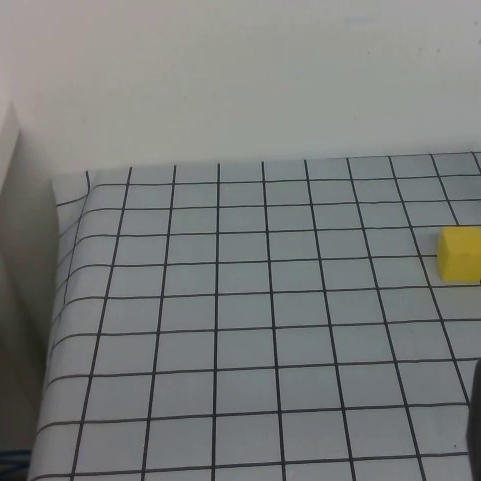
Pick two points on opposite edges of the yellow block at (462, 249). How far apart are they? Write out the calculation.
True span ≈ 5.0 cm
Edges: (462, 227), (462, 281)
Span in pixels = 281 − 227 = 54 px
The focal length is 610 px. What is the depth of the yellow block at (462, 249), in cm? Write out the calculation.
Distance = focal length × true span / span in pixels = 610 × 5.0 / 54 = 56.5 cm
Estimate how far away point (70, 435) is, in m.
0.445
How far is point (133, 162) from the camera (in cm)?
68.2
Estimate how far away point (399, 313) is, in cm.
54.3
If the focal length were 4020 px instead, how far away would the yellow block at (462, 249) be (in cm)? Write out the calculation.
Distance = focal length × true span / span in pixels = 4020 × 5.0 / 54 = 372.2 cm
